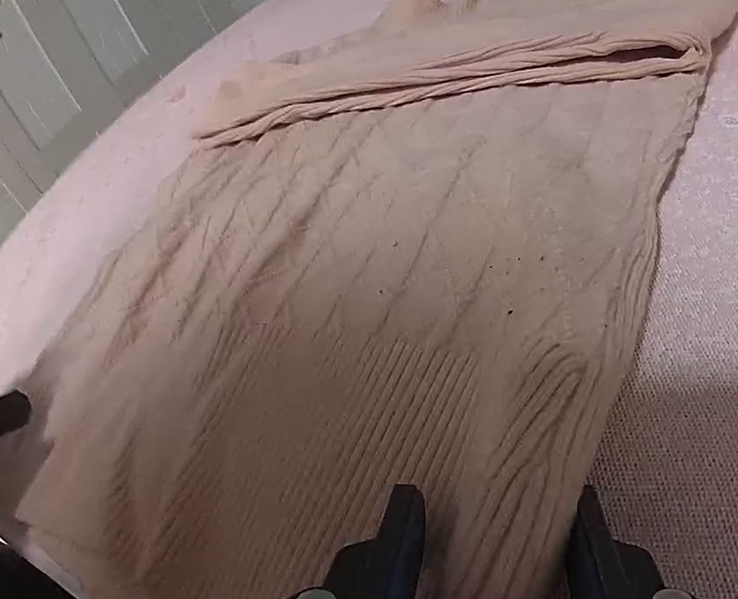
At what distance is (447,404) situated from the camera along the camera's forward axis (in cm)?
14.1

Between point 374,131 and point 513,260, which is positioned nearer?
point 513,260

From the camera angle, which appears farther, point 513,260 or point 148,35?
point 148,35

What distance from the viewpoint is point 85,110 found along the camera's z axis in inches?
63.31

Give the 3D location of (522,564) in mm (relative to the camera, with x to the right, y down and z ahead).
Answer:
(31, 56, 100)

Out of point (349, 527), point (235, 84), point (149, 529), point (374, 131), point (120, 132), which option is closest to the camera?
point (349, 527)

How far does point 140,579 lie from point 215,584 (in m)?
0.04

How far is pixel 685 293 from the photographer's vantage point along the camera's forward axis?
0.14m

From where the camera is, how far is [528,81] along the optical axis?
0.858 ft

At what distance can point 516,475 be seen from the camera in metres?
0.11

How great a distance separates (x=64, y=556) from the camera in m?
0.18

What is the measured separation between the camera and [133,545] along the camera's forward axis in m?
0.16

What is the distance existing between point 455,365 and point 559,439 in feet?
0.13

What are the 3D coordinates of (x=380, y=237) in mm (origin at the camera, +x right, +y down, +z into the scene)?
(4, -24, 208)

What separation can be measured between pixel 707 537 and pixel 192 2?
8.100ft

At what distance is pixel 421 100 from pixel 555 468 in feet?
0.79

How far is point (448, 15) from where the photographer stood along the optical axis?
41.2cm

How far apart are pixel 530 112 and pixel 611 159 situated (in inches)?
2.59

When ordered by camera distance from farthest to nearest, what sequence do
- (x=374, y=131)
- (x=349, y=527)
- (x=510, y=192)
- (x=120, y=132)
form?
1. (x=120, y=132)
2. (x=374, y=131)
3. (x=510, y=192)
4. (x=349, y=527)

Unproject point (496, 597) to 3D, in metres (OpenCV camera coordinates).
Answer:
(0.025, 0.062, 0.098)

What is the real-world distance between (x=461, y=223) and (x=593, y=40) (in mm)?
145

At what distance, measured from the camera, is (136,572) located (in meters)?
0.15

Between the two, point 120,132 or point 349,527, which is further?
point 120,132
